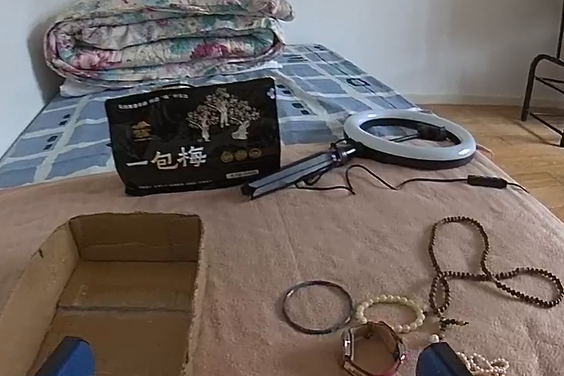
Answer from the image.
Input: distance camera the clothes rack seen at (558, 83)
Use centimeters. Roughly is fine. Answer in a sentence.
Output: The depth of the clothes rack seen at (558, 83) is 153 centimeters.
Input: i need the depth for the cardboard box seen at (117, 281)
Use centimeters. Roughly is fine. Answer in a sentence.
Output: The estimated depth of the cardboard box seen at (117, 281) from the camera is 43 centimeters.
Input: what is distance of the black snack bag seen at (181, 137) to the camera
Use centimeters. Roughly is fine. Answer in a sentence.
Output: The black snack bag seen at (181, 137) has a depth from the camera of 55 centimeters.
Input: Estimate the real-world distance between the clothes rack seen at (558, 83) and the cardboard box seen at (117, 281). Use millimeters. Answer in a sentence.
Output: Taking depth into account, the clothes rack seen at (558, 83) and the cardboard box seen at (117, 281) are 2145 millimeters apart.
